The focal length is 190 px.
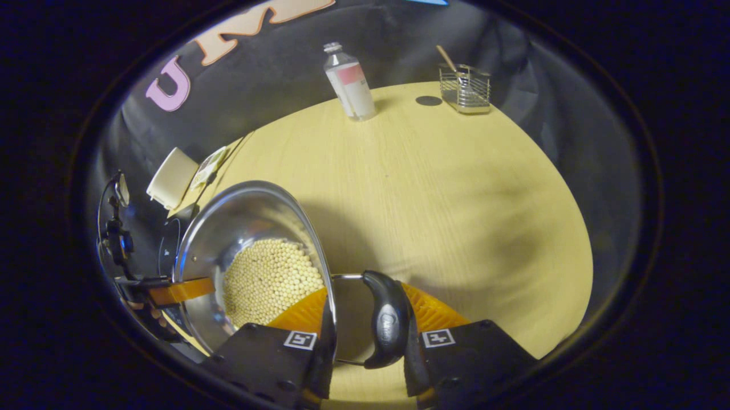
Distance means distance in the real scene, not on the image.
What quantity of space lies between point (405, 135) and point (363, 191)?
13.2cm

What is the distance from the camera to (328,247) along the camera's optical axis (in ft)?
0.671

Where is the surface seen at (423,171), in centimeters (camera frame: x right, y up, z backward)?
(7.5, 5.6, -22.4)

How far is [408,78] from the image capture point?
1.208 feet

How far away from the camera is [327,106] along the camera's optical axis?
0.405 metres

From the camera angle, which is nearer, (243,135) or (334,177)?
(334,177)

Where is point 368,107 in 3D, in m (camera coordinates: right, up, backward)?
(0.005, 0.217, -0.295)

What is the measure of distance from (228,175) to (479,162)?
54.0cm

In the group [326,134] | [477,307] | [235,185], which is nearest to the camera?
[477,307]

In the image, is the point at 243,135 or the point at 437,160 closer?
the point at 437,160

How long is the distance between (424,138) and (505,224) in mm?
184

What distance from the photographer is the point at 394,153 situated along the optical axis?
0.252m

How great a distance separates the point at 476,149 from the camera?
220 mm

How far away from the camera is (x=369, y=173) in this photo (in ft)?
0.801

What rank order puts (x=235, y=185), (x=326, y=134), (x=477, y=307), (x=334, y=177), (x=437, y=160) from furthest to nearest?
(x=326, y=134), (x=334, y=177), (x=437, y=160), (x=235, y=185), (x=477, y=307)

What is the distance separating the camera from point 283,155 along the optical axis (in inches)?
12.99

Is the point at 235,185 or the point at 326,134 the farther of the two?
the point at 326,134

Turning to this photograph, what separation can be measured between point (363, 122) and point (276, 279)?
0.332 metres

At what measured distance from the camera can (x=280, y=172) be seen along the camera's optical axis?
0.303 meters

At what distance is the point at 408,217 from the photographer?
199 millimetres

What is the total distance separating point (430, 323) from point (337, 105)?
496mm

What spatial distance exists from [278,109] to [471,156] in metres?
0.528

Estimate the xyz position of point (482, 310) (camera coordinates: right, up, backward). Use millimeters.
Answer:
(115, -113, -127)
